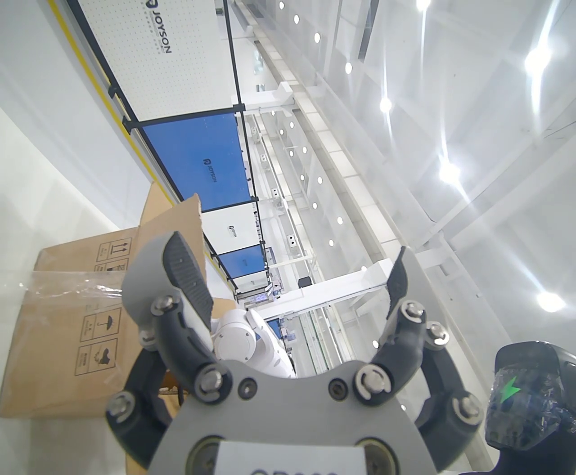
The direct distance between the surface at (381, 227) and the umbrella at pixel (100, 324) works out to 703 centimeters.
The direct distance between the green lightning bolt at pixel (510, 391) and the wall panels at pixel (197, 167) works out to 304 centimeters.
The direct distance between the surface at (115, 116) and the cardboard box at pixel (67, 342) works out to 240 centimeters.
